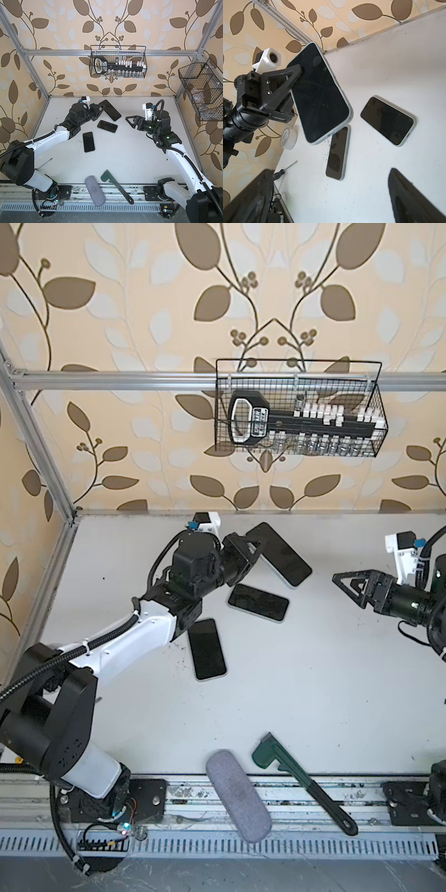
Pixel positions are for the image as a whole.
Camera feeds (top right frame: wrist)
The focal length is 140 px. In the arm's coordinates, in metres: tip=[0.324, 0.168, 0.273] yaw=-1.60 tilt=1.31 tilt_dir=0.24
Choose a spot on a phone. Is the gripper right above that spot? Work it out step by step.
Phone: pixel (388, 121)
Going straight down, the gripper lands at: (440, 207)
Error right in the picture ≈ -0.036 m
Error up in the picture ≈ 0.170 m
Picture right, in the arm's axes = (cos(yaw), sin(yaw)) = (cos(-1.60), sin(-1.60)) = (-0.029, -1.000)
Picture up, in the arm's axes = (-sin(yaw), cos(yaw)) = (1.000, -0.029)
Move = error right × picture right + error up × picture up = -0.036 × (-0.029, -1.000) + 0.170 × (1.000, -0.029) = (0.171, 0.031) m
Goal = tip + move = (0.324, 0.168) + (0.171, 0.031) = (0.495, 0.199) m
Distance to move = √(0.171² + 0.031²) = 0.174 m
Lined up (within 0.02 m)? 0.174 ≥ 0.02, so no
